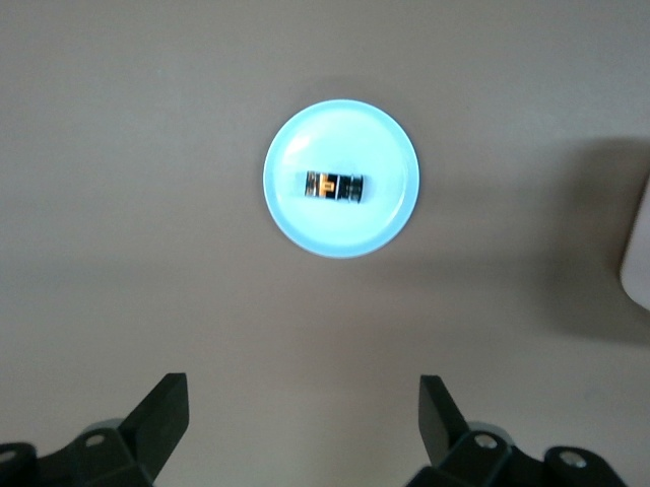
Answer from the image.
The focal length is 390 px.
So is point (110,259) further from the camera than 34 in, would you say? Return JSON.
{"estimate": false}
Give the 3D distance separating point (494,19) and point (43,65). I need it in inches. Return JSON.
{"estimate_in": 20.9}
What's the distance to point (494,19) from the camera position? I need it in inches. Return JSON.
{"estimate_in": 17.3}
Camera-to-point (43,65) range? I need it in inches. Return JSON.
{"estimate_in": 18.4}
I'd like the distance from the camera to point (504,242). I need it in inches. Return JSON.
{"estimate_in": 19.5}
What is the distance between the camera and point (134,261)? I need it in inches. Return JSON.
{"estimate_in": 20.4}
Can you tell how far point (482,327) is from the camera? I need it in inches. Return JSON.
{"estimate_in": 20.5}
